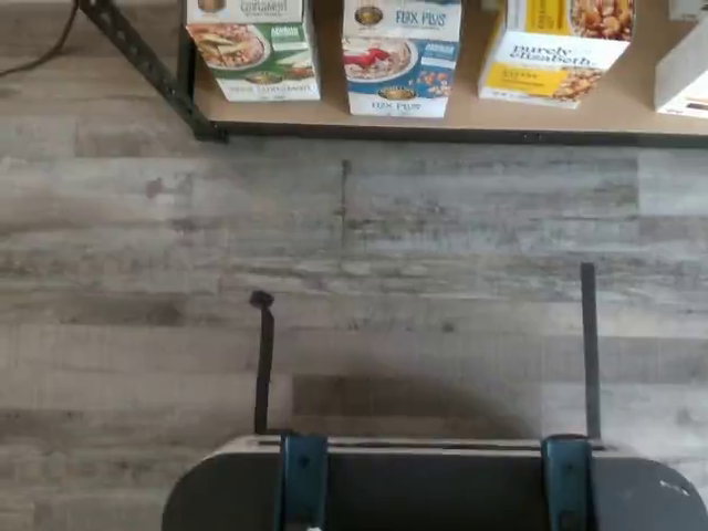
how far away is the surface at (73, 65) from the camera in this shot
Answer:
around 101.3cm
I need to know if the surface at (410, 79) is closer than 200cm to the camera.
Answer:
yes
Depth estimate for the surface at (111, 383), please.
Answer:
around 96.8cm
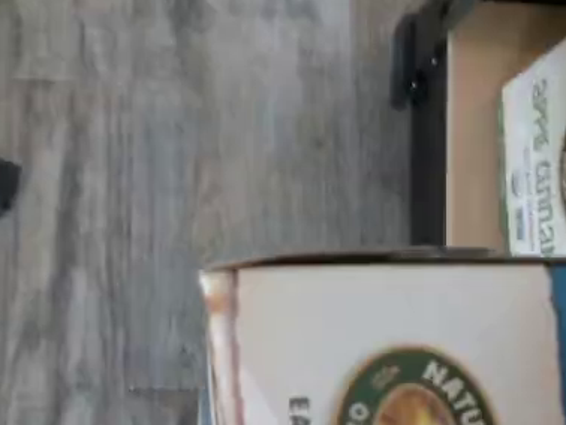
how far away is the surface at (310, 8) from the camera in this shot
Answer:
around 55.8cm
I need to know if the surface at (292, 56) is closer than 100cm to the camera.
Answer:
yes
Depth estimate for the surface at (292, 12), please.
Answer:
around 55.6cm
